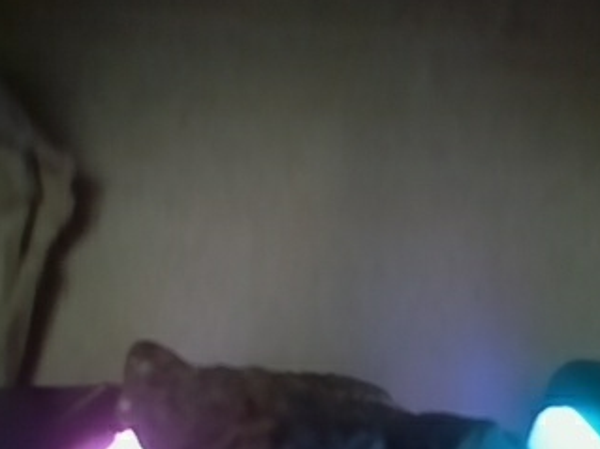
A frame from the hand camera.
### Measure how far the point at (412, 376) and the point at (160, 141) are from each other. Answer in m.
0.041 meters

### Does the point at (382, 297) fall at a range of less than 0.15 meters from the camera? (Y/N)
Y

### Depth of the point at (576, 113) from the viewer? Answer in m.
0.072 meters

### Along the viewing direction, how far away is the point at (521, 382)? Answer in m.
0.073 meters

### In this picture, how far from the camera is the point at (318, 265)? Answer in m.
0.073 meters

